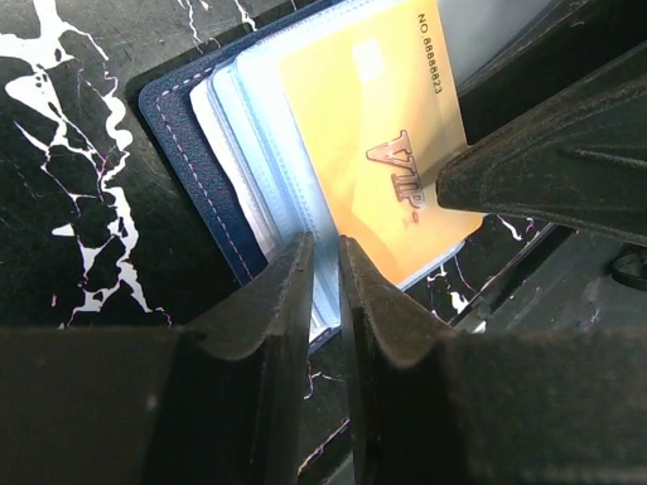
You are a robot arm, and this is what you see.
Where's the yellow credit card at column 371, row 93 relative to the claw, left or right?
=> right
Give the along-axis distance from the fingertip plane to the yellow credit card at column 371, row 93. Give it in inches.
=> 1.3
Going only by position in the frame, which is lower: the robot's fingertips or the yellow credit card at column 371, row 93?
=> the robot's fingertips
